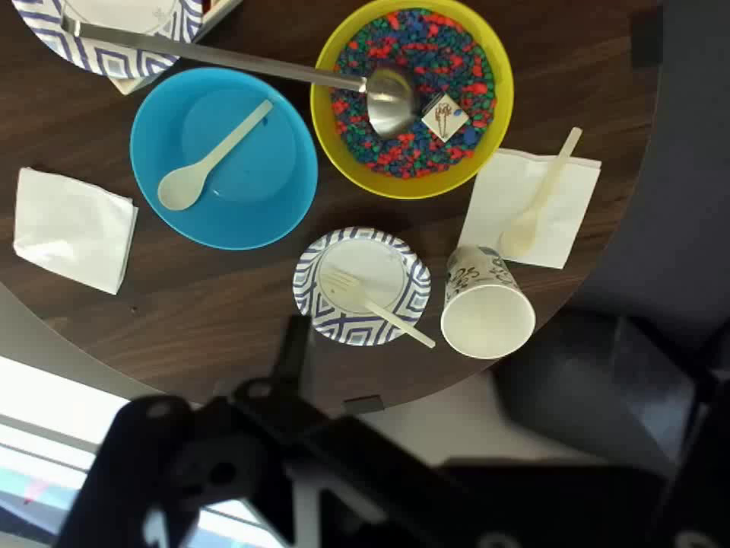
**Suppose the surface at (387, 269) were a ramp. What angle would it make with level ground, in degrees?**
about 7 degrees

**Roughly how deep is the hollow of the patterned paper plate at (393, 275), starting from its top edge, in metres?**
about 0.03 meters

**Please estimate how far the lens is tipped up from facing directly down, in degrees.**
about 29 degrees

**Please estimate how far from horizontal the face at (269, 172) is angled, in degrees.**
about 3 degrees

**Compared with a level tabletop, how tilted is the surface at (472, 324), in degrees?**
about 6 degrees

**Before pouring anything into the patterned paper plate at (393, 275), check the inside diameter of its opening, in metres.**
about 0.14 meters

